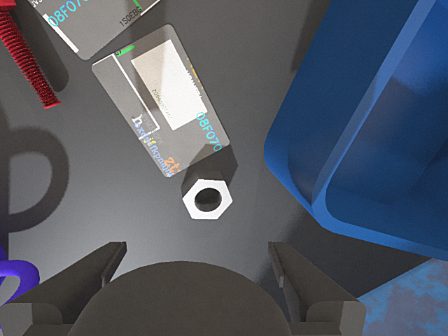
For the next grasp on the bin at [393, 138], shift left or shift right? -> right
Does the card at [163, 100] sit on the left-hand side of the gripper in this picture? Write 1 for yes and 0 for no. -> 1
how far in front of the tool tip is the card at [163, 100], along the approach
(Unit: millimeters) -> about 46mm
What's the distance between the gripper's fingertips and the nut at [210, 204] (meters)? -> about 0.057m
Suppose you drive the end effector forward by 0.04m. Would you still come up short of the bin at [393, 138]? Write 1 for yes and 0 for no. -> 1
